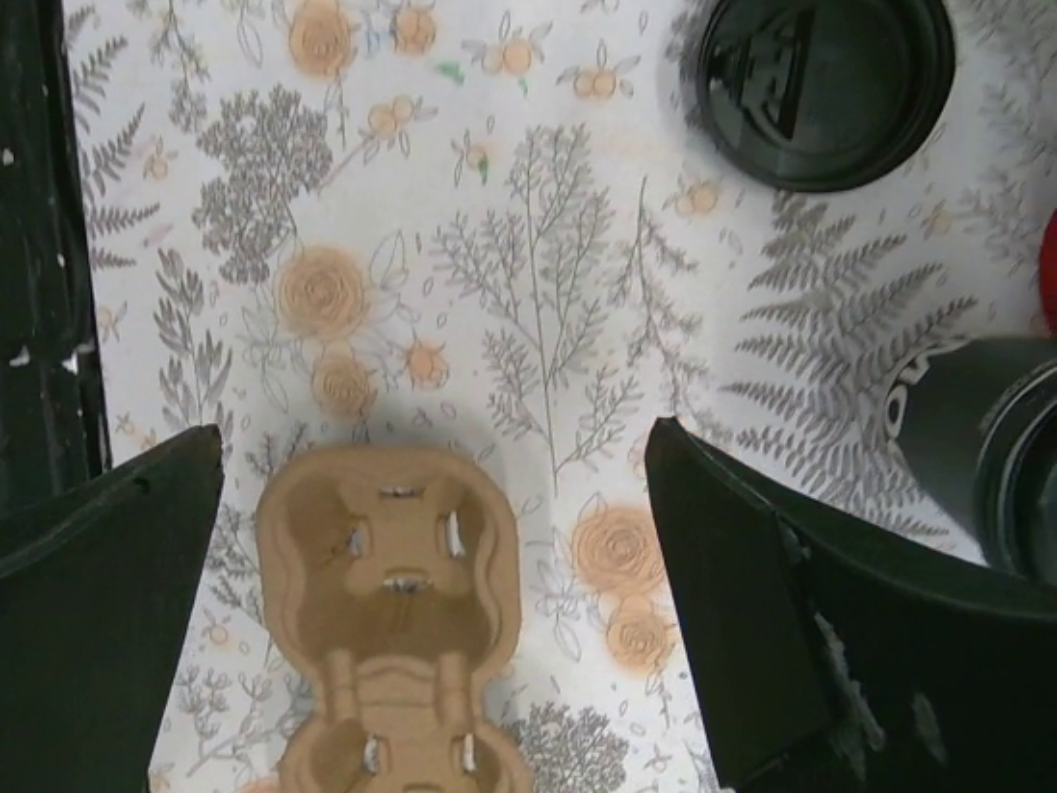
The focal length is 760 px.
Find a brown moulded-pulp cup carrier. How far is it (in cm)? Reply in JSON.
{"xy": [387, 545], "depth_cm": 34.1}
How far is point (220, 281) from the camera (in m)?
0.336
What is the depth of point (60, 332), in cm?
35.3
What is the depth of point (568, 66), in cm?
30.3
